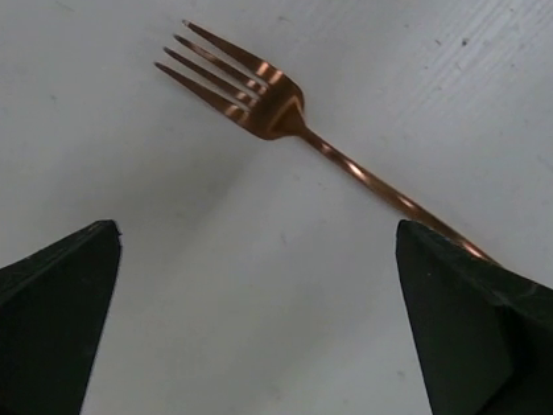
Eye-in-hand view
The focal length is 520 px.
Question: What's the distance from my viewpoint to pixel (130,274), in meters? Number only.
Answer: 0.228

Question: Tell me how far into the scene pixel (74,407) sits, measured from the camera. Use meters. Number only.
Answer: 0.122

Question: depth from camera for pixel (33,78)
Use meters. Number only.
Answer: 0.190

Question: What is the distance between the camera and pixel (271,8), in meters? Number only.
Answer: 0.188

